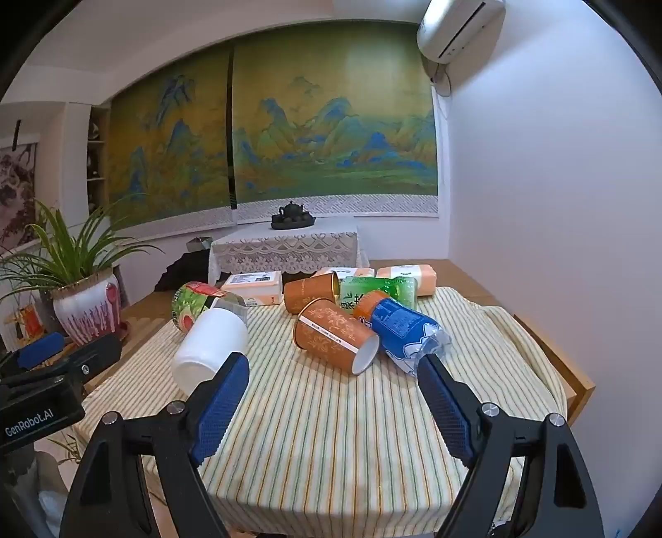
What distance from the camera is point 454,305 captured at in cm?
42.7

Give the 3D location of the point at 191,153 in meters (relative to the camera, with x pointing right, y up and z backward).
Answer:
(-1.105, 1.042, -1.591)

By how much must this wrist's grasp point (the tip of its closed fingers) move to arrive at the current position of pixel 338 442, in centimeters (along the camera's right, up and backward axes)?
(0.5, -10.2, -6.8)

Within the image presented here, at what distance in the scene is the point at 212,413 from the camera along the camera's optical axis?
2.70 inches

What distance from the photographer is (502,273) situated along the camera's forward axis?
1089 mm

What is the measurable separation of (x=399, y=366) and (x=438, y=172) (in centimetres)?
174.2

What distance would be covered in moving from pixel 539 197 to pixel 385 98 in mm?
1276

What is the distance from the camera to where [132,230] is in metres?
1.821

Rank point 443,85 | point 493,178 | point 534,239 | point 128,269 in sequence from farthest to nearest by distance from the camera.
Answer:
point 128,269 > point 443,85 > point 493,178 > point 534,239

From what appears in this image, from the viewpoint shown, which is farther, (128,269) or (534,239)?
(128,269)

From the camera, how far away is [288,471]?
0.548 feet

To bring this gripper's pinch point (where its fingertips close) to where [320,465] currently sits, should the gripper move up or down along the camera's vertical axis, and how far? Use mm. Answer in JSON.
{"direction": "down", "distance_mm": 112}

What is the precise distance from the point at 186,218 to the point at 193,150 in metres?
0.561

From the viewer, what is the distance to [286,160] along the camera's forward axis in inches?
63.98

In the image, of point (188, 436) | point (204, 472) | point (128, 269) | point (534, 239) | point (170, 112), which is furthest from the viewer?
point (128, 269)

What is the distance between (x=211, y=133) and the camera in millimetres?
1533

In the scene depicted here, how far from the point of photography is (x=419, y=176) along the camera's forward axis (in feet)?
5.300

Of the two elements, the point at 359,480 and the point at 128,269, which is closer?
the point at 359,480

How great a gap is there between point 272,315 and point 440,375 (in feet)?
1.243

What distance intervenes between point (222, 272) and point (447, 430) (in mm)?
1288

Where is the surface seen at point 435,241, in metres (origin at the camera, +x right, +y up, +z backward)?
(0.771, 0.331, -1.784)

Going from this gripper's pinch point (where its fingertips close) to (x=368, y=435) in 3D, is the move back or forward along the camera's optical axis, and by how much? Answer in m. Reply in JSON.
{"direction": "forward", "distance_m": 0.073}

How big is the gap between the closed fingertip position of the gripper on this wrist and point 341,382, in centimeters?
16.2

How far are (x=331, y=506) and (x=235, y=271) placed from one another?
1.183 meters

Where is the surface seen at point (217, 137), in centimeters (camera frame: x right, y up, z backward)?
(-86.2, 112.0, -154.9)

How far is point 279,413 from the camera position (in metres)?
0.232

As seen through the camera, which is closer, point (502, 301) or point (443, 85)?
point (502, 301)
